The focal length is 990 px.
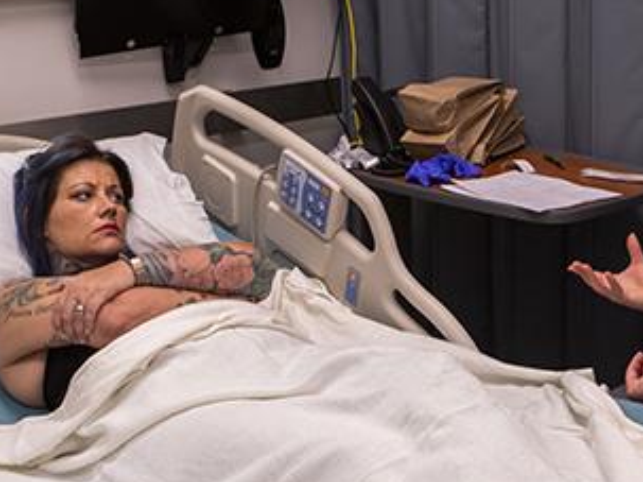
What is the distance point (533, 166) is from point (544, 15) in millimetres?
448

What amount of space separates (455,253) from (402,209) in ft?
0.92

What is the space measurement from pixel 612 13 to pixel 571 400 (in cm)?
129

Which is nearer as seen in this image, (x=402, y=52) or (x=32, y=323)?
(x=32, y=323)

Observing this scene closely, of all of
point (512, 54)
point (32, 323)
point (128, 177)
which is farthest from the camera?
point (512, 54)

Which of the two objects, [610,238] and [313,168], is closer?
[313,168]

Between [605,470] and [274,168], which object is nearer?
[605,470]

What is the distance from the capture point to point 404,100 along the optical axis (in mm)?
2851

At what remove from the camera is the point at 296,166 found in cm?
239

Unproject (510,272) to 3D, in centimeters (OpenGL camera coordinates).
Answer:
(60, -10, -310)

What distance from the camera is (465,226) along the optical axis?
317 cm

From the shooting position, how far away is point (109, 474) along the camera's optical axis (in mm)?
1738

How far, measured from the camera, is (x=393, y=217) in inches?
120

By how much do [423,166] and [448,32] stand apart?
61 centimetres

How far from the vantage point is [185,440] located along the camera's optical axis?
5.47 ft

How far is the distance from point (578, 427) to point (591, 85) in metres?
1.34

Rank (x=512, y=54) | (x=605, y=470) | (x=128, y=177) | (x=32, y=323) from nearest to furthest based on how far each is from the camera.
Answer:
(x=605, y=470) → (x=32, y=323) → (x=128, y=177) → (x=512, y=54)

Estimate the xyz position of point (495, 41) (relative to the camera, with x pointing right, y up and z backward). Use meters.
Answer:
(0.54, 0.61, -3.06)

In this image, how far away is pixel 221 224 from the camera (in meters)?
2.74

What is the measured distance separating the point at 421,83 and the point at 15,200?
134 centimetres

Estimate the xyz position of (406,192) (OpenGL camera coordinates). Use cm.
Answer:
(23, 13, -267)

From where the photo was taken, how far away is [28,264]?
235 centimetres

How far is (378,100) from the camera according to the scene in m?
2.90
